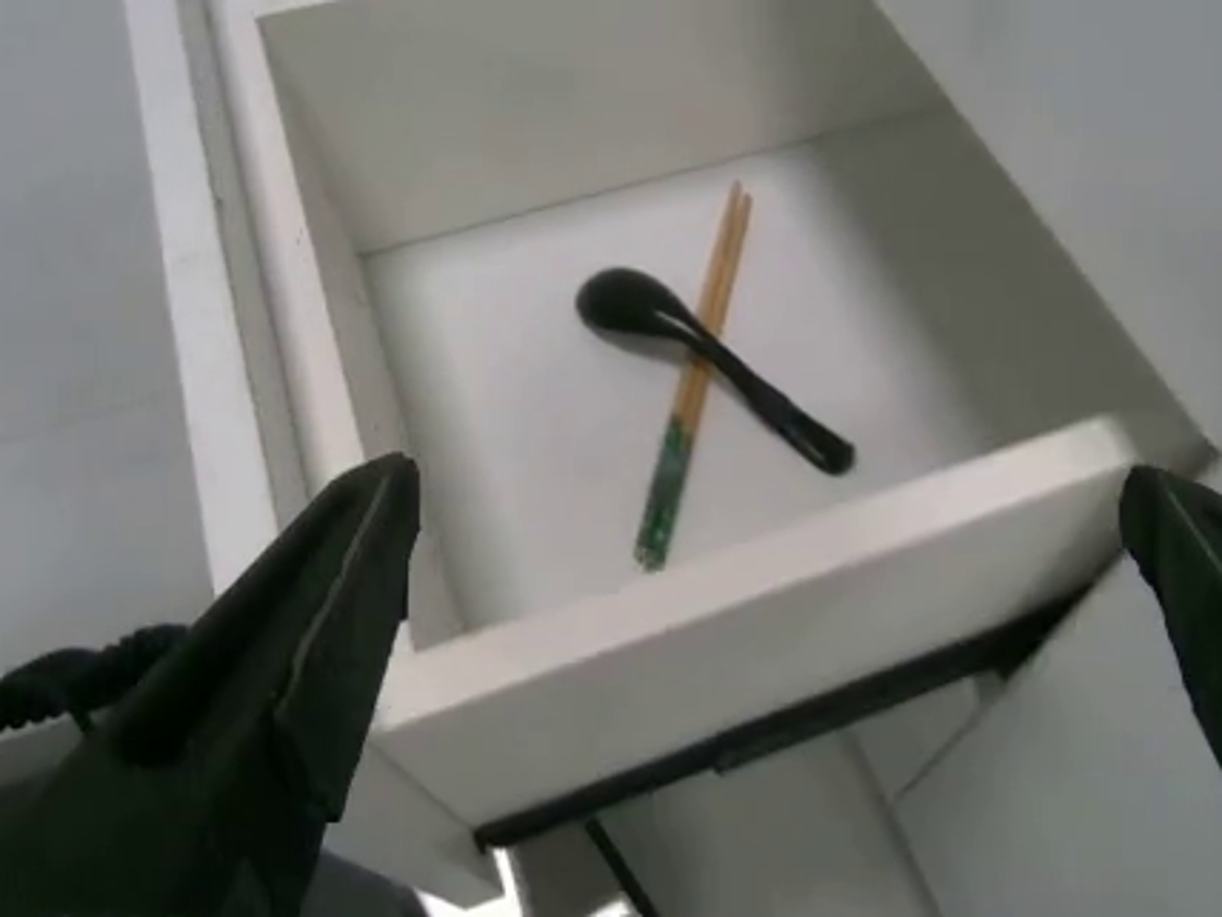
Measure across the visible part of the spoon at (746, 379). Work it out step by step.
Actual size: about 16.2 cm
Edges: (587, 280), (853, 446)
Size in the image = sqrt((853 - 587)^2 + (446 - 280)^2) = 314 px
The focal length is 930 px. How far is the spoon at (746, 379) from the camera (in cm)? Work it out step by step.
Distance = focal length * actual size / size in the image = 930 * 16.2 / 314 = 48.0 cm
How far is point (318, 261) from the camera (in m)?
0.34
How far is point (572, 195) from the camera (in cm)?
52.1
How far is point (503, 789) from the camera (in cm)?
34.2
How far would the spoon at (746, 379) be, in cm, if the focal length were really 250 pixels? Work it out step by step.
Distance = focal length * actual size / size in the image = 250 * 16.2 / 314 = 12.9 cm
